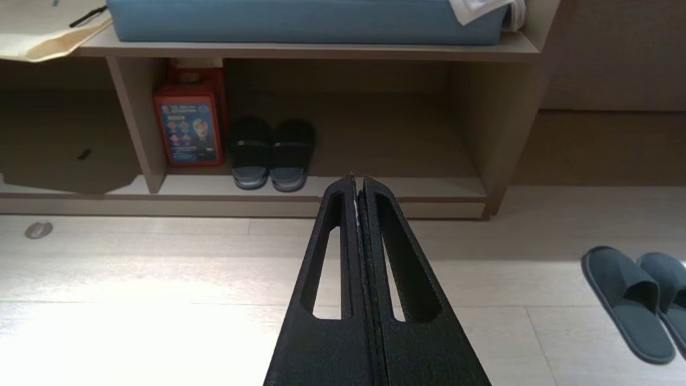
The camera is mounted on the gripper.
The z-distance from the camera to the point at [4, 18] is 0.81 m.
The distance between the camera and the point at [406, 82] comes out to 1.37 m.
From the lens, the point at [459, 141] is about 1.20 m away.
